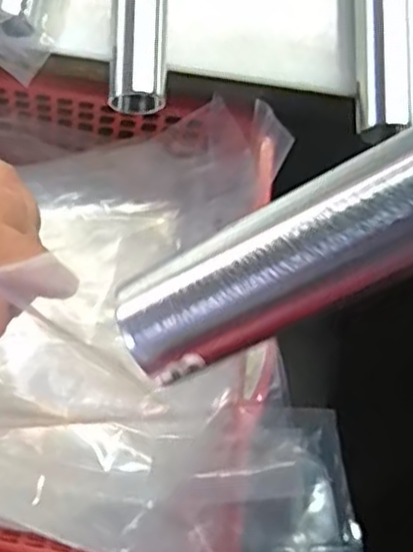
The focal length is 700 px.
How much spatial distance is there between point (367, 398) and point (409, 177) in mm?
363

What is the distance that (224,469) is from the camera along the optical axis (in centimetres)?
36.1

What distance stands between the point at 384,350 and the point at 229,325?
347 millimetres

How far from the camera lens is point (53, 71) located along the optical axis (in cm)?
38.2

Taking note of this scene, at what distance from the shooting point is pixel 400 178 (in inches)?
6.31

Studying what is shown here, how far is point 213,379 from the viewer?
1.207 ft

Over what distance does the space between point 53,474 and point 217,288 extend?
0.245m

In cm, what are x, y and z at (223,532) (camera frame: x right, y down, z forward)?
(0.6, 12.2, 35.0)

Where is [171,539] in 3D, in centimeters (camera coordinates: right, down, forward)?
(-1.8, 12.7, 35.2)

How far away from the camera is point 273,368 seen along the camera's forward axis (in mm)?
367

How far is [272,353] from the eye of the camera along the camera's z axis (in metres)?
0.367

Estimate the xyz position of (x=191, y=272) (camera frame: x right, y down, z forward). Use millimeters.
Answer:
(-4, -1, 173)

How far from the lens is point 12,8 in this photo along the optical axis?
33.7 cm

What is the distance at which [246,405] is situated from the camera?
36.6cm

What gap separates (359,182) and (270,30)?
0.245 meters

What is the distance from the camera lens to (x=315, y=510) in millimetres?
368
